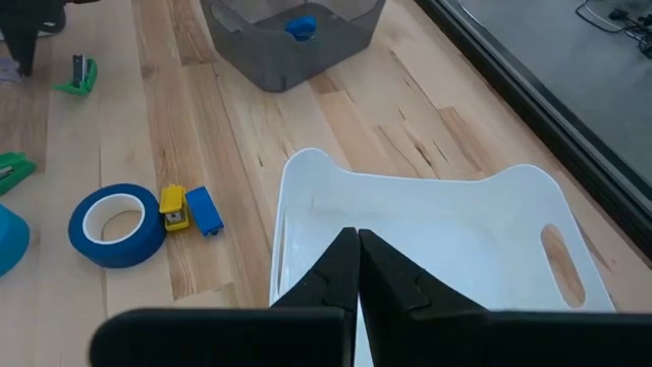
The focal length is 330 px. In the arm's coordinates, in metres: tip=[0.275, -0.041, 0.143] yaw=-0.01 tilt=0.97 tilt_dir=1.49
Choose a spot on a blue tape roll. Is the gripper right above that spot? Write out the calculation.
Blue tape roll: pixel (123, 253)
Where the gripper would land: (317, 336)
Offset right in the picture: about -0.142 m
Offset up in the picture: about 0.047 m
Picture right, in the arm's axes = (cos(yaw), sin(yaw)) = (cos(-0.01), sin(-0.01)) = (1.000, -0.010)
Picture up, in the arm's axes = (-sin(yaw), cos(yaw)) = (0.010, 1.000)
Move = offset right * picture right + offset up * picture up = -0.142 * (1.000, -0.010) + 0.047 * (0.010, 1.000) = (-0.142, 0.048) m
Goal = tip + move = (0.275, -0.041) + (-0.142, 0.048) = (0.133, 0.007) m
Distance to move = sqrt((-0.142)^2 + 0.048^2) = 0.150 m
Lined up (within 0.02 m)? 0.150 >= 0.02, so no
